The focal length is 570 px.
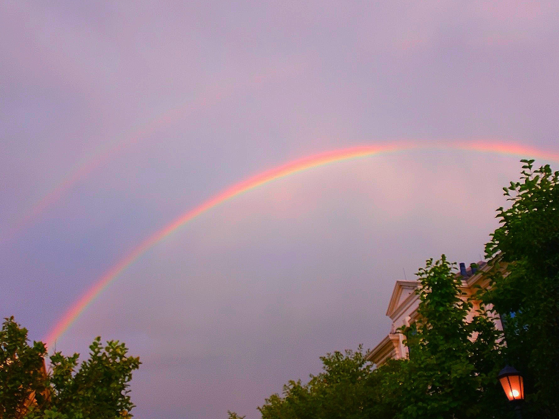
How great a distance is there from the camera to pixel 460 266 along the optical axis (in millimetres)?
37198

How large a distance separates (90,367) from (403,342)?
36.4 ft

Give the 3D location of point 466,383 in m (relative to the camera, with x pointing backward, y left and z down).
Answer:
(-16.79, -5.60, 5.21)

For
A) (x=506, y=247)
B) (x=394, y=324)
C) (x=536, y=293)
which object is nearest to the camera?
(x=536, y=293)

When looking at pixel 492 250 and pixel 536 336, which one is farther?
pixel 492 250

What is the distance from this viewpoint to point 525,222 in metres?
13.9

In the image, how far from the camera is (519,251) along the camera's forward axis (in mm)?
15109

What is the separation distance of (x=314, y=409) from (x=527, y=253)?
705 inches

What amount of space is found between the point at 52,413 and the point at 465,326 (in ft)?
41.2

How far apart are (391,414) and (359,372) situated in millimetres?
8256

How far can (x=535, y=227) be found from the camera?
1280 centimetres

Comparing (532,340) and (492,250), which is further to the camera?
(492,250)

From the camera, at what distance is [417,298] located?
104 feet

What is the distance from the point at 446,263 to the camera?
19.1m

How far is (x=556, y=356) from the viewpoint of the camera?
1162 centimetres

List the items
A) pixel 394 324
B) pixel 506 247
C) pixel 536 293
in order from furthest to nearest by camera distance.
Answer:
1. pixel 394 324
2. pixel 506 247
3. pixel 536 293

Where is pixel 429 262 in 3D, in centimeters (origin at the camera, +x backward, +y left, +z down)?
(-1913, -512, 181)

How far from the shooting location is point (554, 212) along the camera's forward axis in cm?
1337

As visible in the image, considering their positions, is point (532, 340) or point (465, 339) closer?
point (532, 340)

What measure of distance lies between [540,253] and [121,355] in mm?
12543

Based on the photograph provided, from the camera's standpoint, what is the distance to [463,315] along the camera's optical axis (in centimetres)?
1814

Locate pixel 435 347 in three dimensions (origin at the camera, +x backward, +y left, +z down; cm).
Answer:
(-1796, -499, 442)

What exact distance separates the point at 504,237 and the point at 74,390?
543 inches
